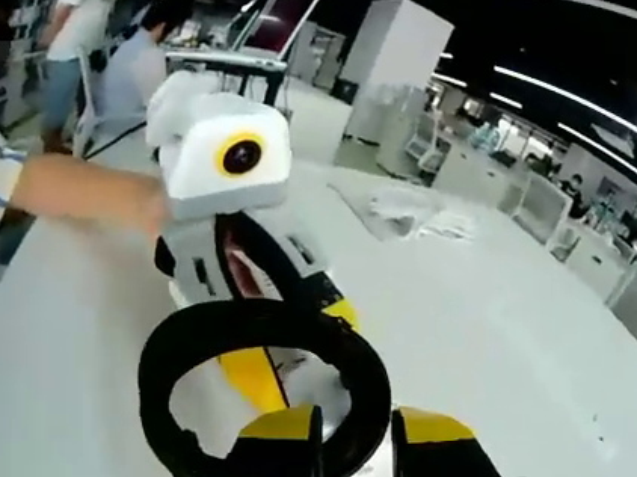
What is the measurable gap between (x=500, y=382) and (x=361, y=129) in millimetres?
4449

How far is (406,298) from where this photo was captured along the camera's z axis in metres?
0.36

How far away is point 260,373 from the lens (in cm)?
14.9

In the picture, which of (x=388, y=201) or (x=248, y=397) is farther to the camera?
(x=388, y=201)

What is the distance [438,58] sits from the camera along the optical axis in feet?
13.33

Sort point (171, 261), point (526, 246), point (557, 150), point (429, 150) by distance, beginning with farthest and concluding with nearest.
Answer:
1. point (557, 150)
2. point (429, 150)
3. point (526, 246)
4. point (171, 261)

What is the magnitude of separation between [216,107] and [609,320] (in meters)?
0.89

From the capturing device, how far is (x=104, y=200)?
26.3cm

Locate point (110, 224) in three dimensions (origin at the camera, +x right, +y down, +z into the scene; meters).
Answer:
(-0.229, -0.022, 0.300)

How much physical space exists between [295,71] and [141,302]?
5.56m

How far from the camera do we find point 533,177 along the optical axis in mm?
1971

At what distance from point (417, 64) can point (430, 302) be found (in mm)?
4712

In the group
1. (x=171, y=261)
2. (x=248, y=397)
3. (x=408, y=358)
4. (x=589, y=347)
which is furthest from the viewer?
(x=589, y=347)

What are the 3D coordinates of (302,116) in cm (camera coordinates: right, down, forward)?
(-11.7, -78.8, 198.0)

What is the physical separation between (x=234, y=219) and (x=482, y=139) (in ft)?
14.32

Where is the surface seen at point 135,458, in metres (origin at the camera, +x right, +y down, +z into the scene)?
(-0.114, 0.122, 0.132)

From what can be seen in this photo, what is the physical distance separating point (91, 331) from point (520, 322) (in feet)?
1.66

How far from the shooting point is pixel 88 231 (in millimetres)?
275

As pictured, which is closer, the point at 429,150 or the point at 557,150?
the point at 429,150

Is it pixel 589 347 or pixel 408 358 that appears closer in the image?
pixel 408 358

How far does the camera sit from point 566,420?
0.24m

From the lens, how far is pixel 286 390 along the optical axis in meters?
0.15

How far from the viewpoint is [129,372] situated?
0.590 feet
